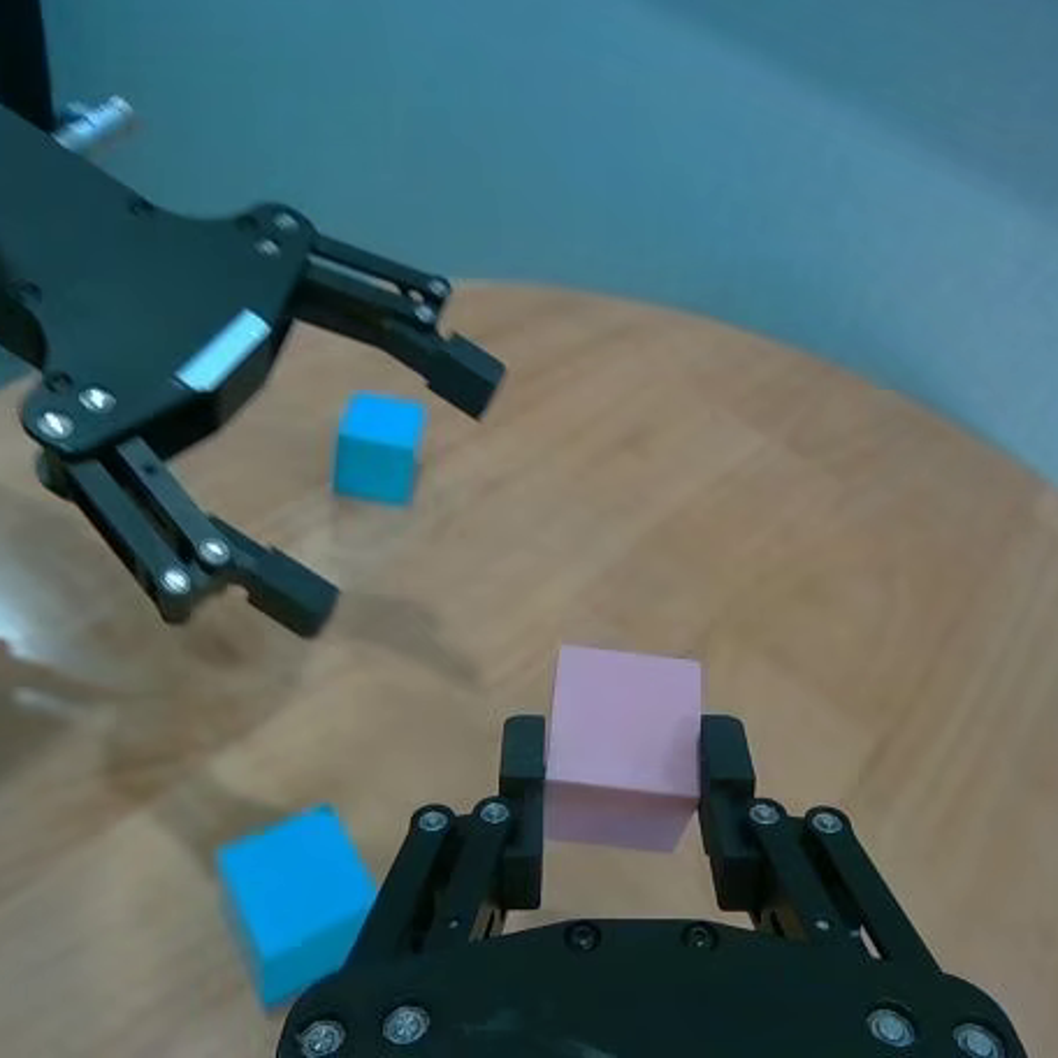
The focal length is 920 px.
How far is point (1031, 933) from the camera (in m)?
0.288
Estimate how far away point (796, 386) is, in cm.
51.6
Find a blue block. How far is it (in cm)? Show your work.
Position in the image: (295, 885)
Endpoints: (237, 930), (367, 875)
Size in pixels = √((367 − 237)² + (930 − 875)²) = 141 px
Actual size ≈ 3.2 cm
Depth = focal length × actual size ÷ size in pixels = 920 × 3.2 ÷ 141 = 20.9 cm
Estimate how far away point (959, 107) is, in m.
0.481
